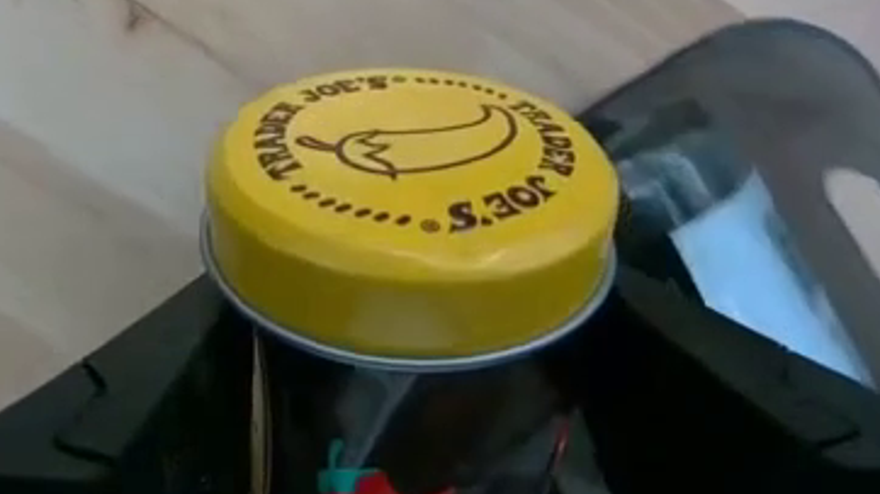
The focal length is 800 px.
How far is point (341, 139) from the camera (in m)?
0.09
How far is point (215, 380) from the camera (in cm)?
8.1
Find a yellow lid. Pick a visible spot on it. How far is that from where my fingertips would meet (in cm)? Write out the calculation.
Where the fingertips would meet: at (429, 301), depth ≈ 10.9 cm
Yellow lid: at (416, 191), depth ≈ 8.0 cm
Forward = object depth - fingertip depth = 8.0 - 10.9 = -2.9 cm
Right of the fingertips ≈ -0.4 cm
Down from the fingertips ≈ -1.6 cm
Distance = sqrt(forward^2 + right^2 + down^2) = sqrt((-2.9)^2 + (-0.4)^2 + (-1.6)^2) = 3.3 cm
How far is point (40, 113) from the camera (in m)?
0.21
